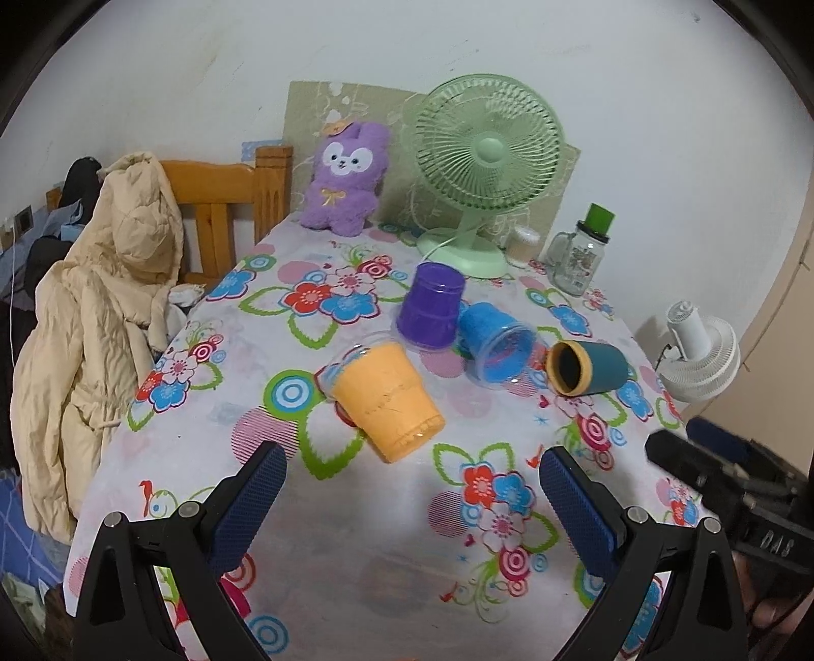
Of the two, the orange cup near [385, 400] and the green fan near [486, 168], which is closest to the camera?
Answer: orange cup
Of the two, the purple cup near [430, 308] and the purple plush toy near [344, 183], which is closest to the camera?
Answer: purple cup
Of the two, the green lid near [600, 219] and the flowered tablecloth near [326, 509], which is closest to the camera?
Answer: flowered tablecloth
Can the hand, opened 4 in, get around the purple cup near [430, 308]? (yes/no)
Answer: yes
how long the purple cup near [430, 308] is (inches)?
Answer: 3.7
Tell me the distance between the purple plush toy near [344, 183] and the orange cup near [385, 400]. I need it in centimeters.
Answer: 42.5
